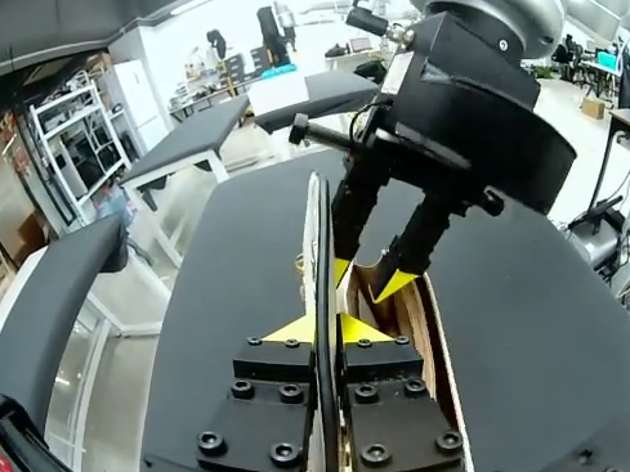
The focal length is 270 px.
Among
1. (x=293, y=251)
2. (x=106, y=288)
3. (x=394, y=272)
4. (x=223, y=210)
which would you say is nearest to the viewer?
(x=394, y=272)

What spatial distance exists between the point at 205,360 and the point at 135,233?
295.9 cm

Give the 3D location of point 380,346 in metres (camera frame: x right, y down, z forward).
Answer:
(0.022, 0.038, 0.085)

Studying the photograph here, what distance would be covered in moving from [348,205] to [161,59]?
613.6 cm

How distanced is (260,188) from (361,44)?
4.765 metres

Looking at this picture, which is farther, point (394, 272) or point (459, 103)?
point (394, 272)

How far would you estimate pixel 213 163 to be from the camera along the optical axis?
1340mm

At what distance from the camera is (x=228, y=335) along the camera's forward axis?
0.373 meters

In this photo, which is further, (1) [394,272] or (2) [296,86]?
(2) [296,86]

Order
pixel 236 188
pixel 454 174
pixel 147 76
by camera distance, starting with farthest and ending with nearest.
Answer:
pixel 147 76
pixel 236 188
pixel 454 174

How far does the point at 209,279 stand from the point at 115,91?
4774 mm

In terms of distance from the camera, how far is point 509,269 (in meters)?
0.319

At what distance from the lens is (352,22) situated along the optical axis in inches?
4.17

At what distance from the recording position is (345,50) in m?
4.123

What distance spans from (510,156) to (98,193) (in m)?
3.973

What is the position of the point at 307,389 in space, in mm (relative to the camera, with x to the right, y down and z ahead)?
(-3, 47, 73)

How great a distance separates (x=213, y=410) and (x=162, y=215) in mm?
2870

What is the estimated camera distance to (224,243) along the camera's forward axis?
1.807 feet

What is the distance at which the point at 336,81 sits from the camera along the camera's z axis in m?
1.700

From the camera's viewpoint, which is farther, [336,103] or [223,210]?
[336,103]

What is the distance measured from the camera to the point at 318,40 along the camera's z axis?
4078 millimetres

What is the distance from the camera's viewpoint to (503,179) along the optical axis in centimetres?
7.3

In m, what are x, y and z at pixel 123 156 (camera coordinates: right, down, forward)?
(-2.889, -1.130, 3.211)
